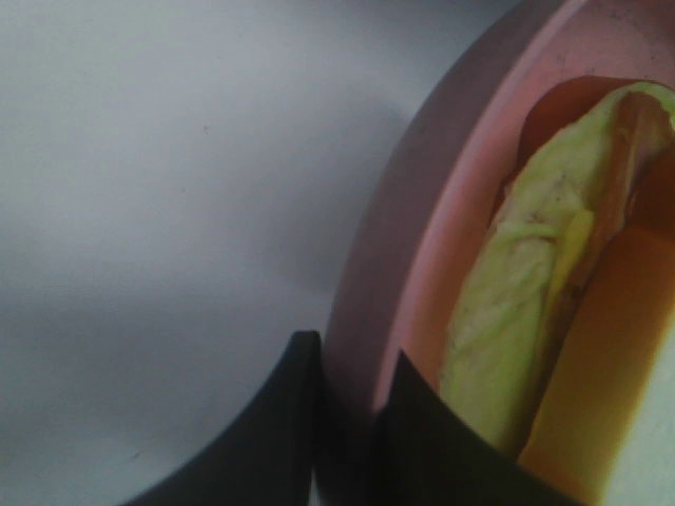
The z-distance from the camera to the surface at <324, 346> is 3.9 inches.
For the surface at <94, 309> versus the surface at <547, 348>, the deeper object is the surface at <94, 309>.
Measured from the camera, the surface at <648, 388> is 4.3 inches away.
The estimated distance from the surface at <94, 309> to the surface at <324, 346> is 6.1 inches.
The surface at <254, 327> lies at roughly 10.6 inches from the camera.
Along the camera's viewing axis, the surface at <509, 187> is 4.7 inches out.
